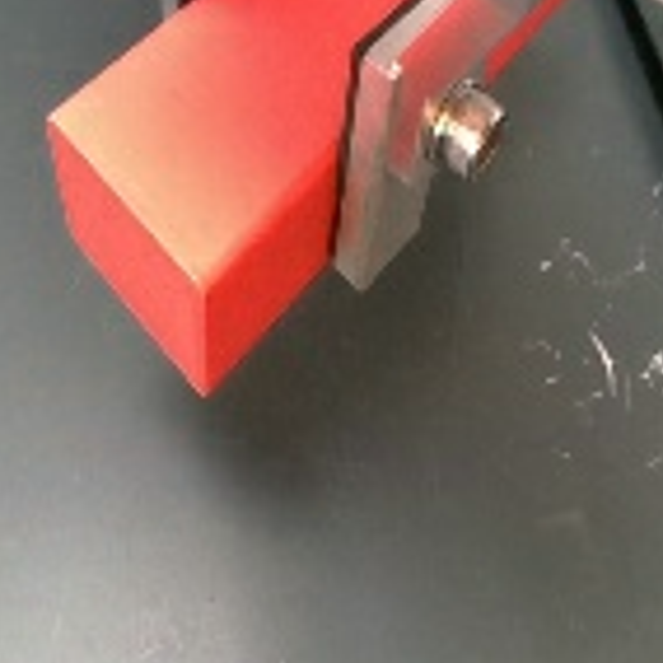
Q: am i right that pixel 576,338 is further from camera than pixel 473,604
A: yes
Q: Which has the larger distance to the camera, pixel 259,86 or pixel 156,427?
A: pixel 156,427
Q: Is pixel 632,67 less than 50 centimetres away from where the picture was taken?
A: yes
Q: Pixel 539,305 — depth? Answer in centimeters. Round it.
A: approximately 21 centimetres
